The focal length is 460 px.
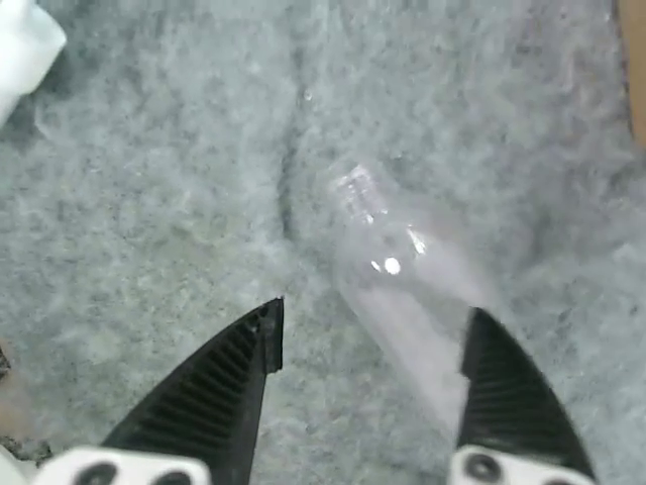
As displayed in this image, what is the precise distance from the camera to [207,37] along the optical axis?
0.422ft

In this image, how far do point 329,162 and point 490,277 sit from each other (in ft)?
0.237

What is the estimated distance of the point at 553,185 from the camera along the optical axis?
0.152 m

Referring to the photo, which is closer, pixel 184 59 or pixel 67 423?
pixel 184 59

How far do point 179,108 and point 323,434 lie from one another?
0.466 feet

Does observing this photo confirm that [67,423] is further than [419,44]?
Yes

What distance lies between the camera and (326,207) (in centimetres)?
15.2

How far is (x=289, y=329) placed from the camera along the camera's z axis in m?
0.172

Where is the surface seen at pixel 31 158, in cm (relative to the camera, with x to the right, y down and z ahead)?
(-8.8, -2.6, 14.2)

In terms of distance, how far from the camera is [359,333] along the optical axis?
174 millimetres

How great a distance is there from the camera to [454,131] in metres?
0.143

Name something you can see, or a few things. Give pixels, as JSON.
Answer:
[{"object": "capless bottle", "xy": [404, 293]}]

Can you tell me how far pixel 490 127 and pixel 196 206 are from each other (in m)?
0.097

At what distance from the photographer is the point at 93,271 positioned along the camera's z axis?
15.9cm

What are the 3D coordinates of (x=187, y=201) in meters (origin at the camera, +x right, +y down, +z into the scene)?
(-0.043, -0.013, 0.149)

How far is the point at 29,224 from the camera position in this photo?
15.1cm

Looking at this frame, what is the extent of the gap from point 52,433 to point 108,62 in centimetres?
15.0
